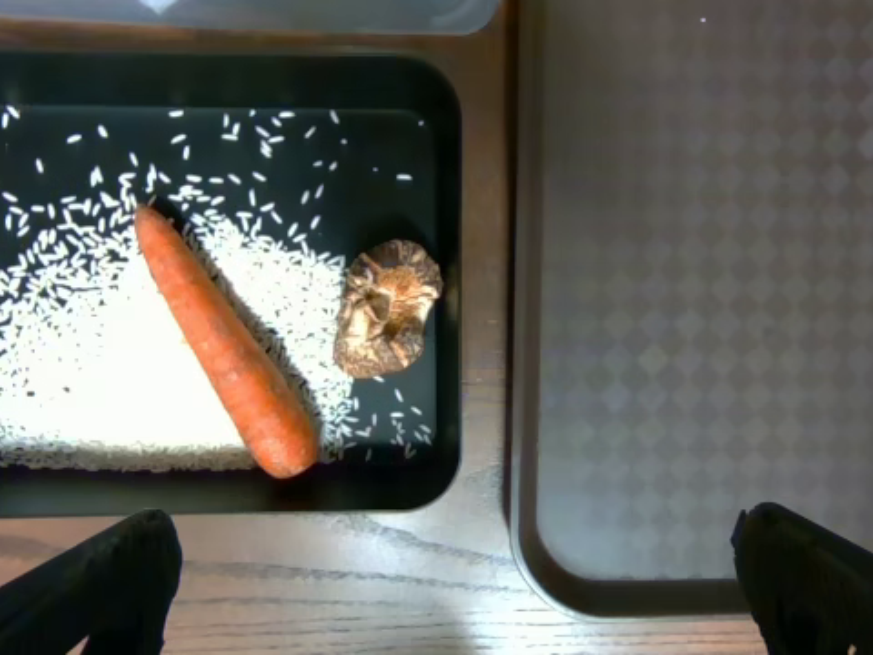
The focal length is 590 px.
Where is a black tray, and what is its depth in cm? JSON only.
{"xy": [388, 88], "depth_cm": 26.4}
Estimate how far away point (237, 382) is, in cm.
25.3
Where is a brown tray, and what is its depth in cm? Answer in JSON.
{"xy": [775, 142], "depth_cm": 28.4}
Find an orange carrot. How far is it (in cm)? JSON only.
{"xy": [266, 412], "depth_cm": 25.3}
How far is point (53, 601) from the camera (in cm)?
6.8
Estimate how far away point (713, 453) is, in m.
0.292
